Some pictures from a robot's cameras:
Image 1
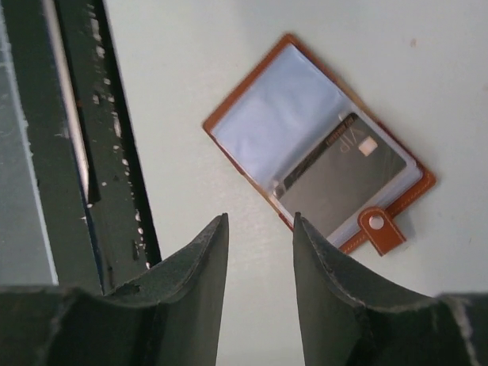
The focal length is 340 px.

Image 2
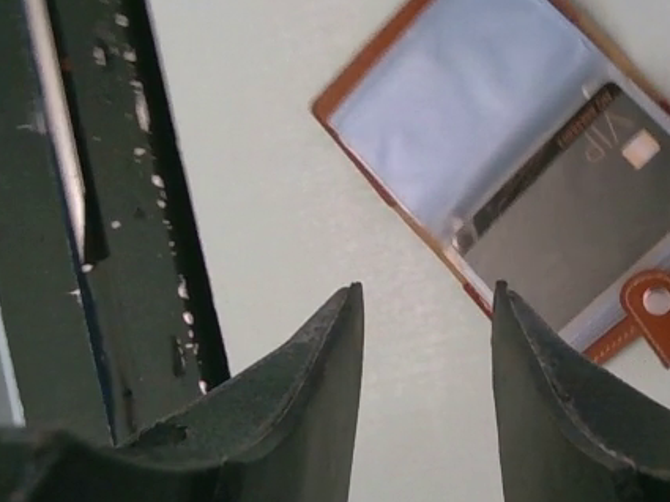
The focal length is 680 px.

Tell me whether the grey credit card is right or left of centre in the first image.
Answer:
right
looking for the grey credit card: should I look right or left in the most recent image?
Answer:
right
